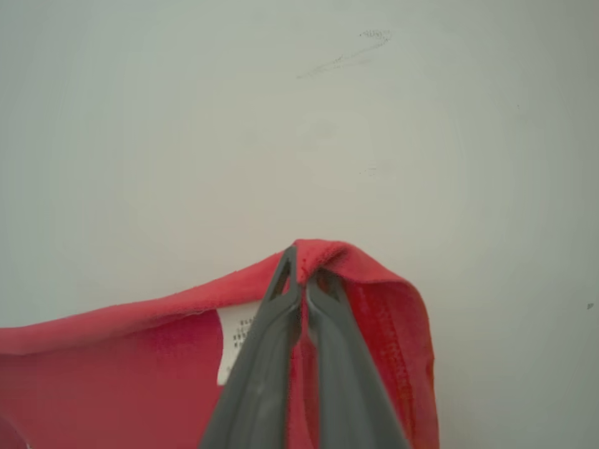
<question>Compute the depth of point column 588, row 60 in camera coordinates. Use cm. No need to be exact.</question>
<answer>18 cm</answer>
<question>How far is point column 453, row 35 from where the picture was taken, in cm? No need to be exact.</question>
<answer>20 cm</answer>
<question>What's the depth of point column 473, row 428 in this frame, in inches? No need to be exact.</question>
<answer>7 in</answer>
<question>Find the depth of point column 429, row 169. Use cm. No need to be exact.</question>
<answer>19 cm</answer>
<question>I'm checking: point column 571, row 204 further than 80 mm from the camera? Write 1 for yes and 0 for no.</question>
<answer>1</answer>
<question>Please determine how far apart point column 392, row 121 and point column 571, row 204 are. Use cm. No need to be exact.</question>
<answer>12 cm</answer>
